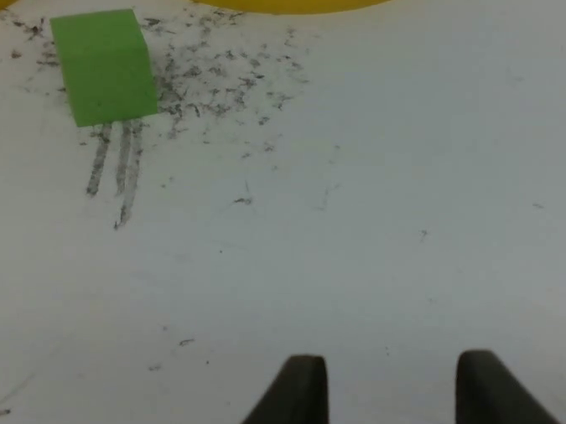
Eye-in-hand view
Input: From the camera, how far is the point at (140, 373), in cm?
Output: 25.0 centimeters
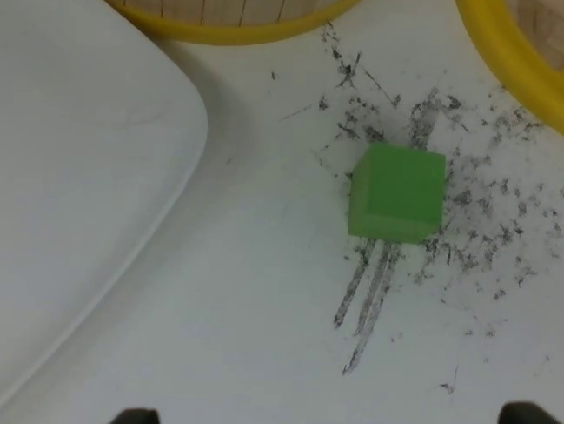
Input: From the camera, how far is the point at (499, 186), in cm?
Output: 39.8 centimeters
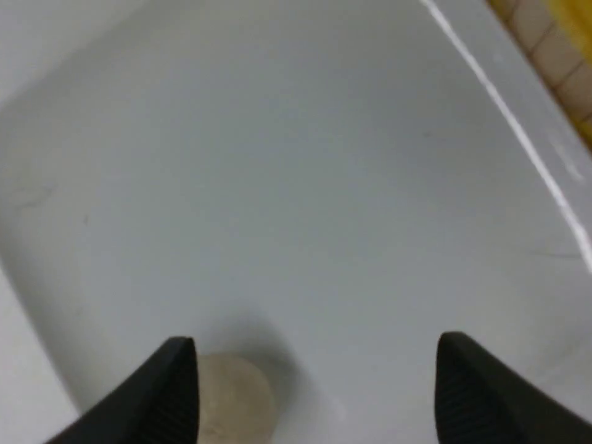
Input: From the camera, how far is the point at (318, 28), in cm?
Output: 26.6 centimeters
